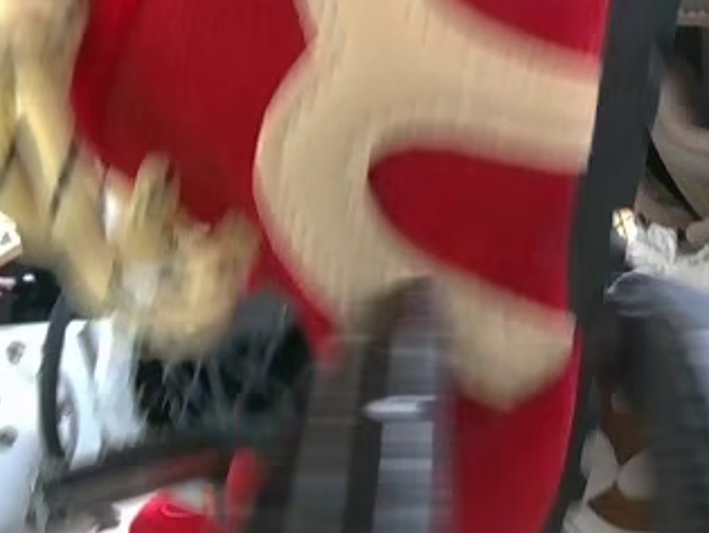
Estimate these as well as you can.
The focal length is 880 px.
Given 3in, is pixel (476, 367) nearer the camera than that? No
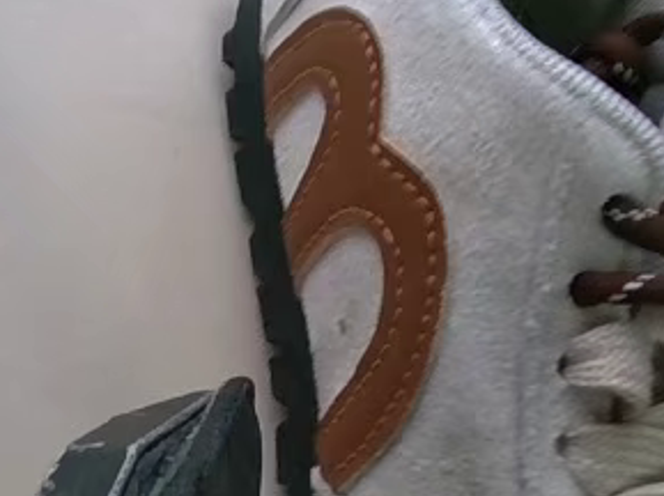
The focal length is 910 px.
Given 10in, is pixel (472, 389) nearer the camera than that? Yes
